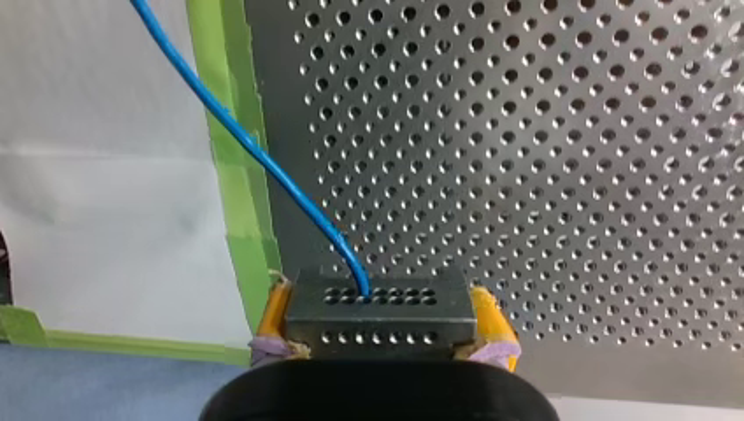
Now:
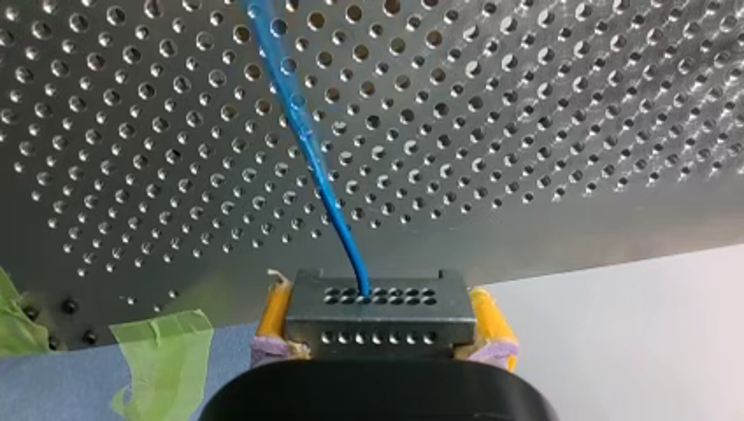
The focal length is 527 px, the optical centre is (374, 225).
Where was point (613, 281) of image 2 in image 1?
out of view
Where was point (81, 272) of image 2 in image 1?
hidden
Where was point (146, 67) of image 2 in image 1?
[455, 201]
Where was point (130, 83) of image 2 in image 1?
[438, 209]
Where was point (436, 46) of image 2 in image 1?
[693, 224]
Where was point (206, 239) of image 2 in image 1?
hidden
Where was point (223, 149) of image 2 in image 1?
[489, 264]
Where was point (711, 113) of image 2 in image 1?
out of view
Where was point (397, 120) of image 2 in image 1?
[641, 269]
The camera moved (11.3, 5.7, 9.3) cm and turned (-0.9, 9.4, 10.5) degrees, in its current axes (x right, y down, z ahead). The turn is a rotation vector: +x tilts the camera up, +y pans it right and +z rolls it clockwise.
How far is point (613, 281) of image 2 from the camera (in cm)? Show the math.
Same point in image 1: out of view, so can't triangulate
Estimated depth ≈ 38.4 cm
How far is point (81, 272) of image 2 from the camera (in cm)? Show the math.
Same point in image 1: hidden, so can't triangulate
Estimated depth ≈ 35.9 cm
